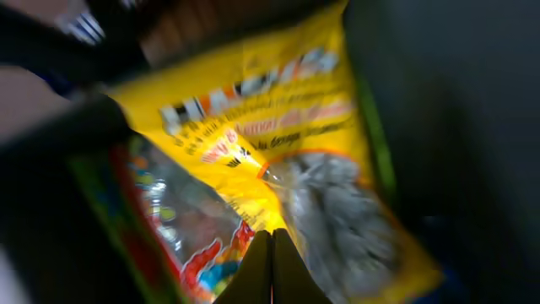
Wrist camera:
Prompt: How much distance separates the camera from the yellow packet at (x=278, y=127)? Tell me briefly.
Response: 14.3 centimetres, roughly.

Prompt: How much distance separates the camera from the spot at pixel (x=364, y=290)? Tell me briefly.
Response: 13.3 centimetres, roughly.

Prompt: How much distance separates the camera from the spot at pixel (x=166, y=19)? Tell me briefly.
Response: 18.1 centimetres, roughly.

Prompt: How much distance separates the camera from the spot at pixel (x=358, y=175)? Tell me briefly.
Response: 14.9 centimetres, roughly.

